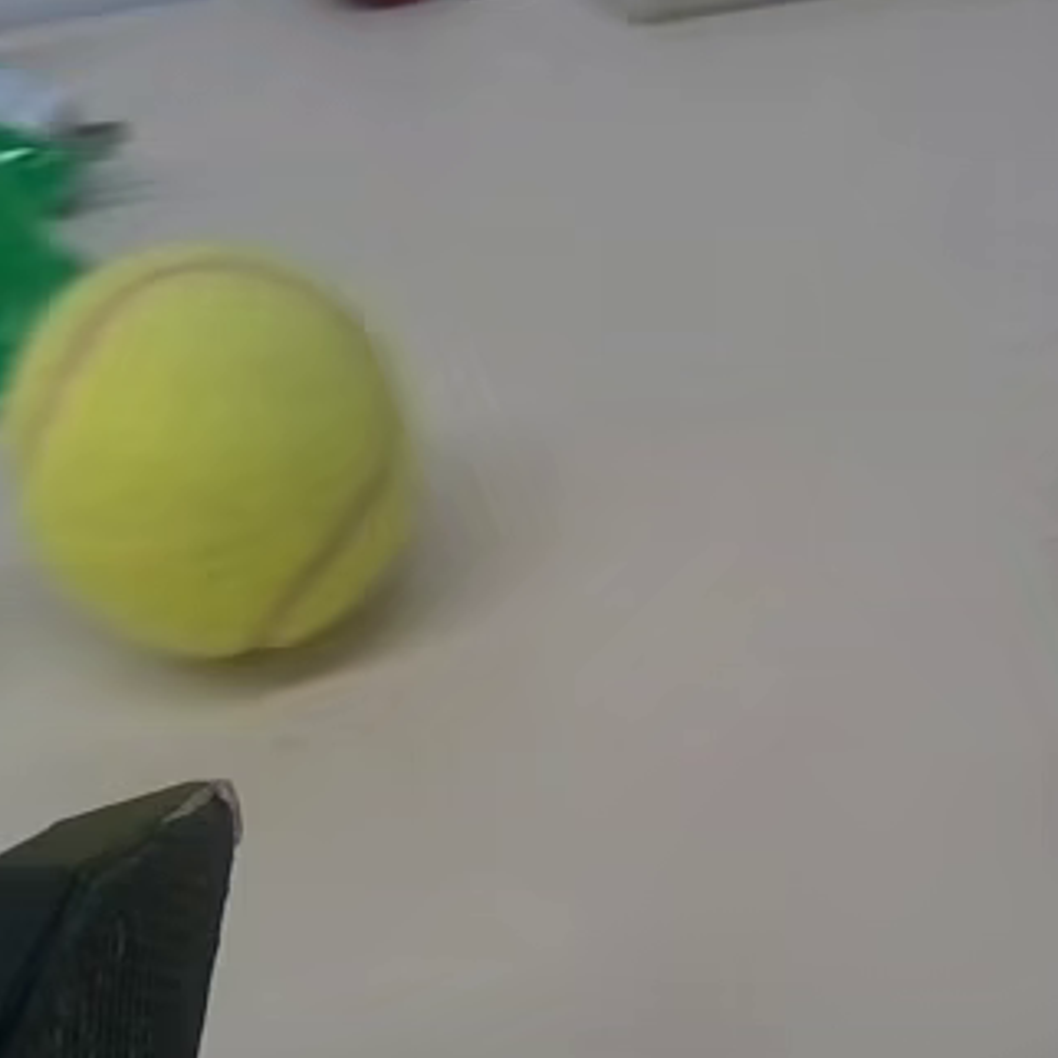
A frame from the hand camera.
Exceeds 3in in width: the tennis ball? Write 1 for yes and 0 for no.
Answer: 0
